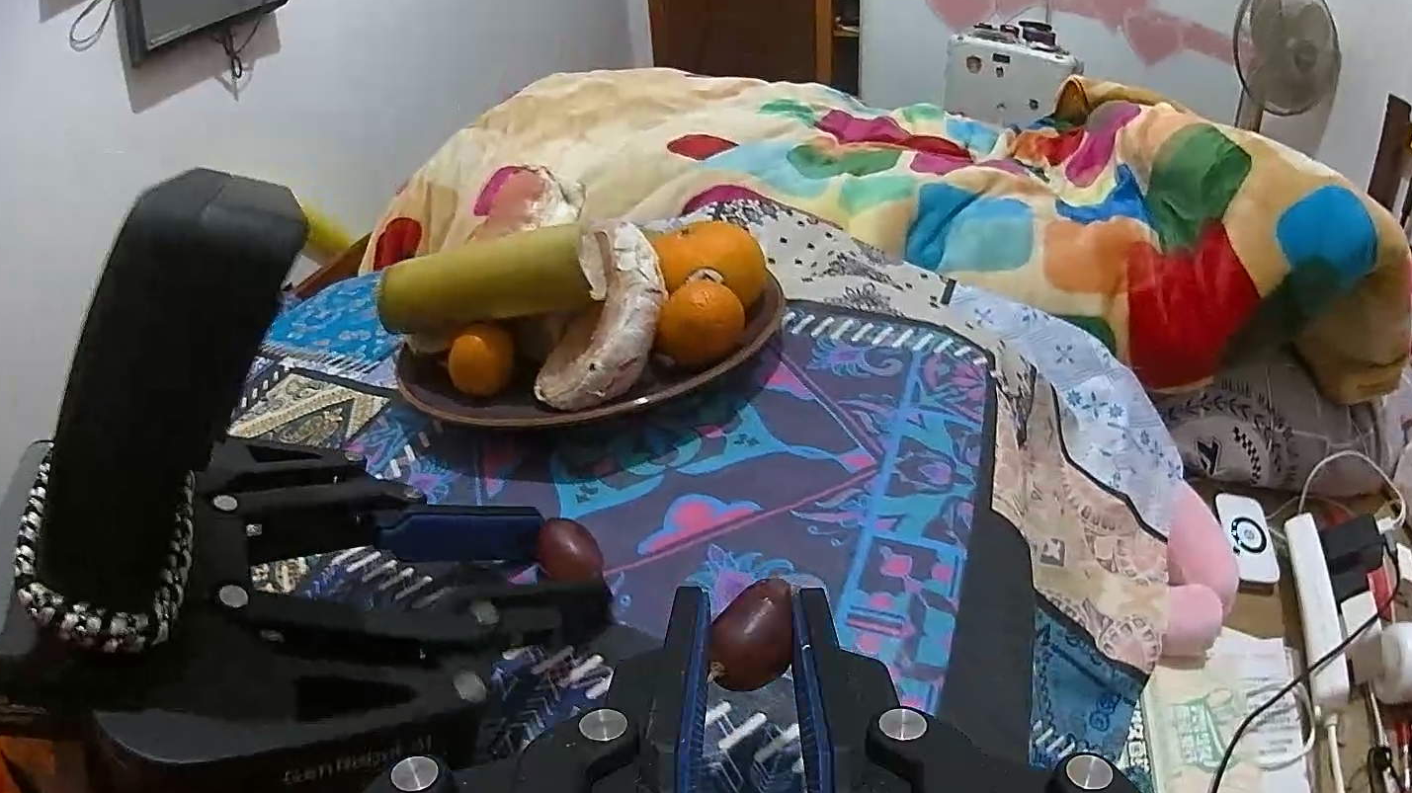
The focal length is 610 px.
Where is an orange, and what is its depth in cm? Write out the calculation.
Pixel: (702, 316)
Edges: (661, 313), (741, 337)
Size in pixels = sqrt((741 - 661)^2 + (337 - 313)^2) = 84 px
True size: about 3.4 cm
Depth = focal length * true size / size in pixels = 610 * 3.4 / 84 = 24.7 cm
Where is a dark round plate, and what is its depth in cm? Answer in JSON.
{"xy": [422, 379], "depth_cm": 26.2}
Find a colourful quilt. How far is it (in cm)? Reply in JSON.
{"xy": [1196, 245], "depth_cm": 43.2}
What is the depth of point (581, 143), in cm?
68.0
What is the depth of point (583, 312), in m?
0.252
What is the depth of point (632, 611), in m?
0.183
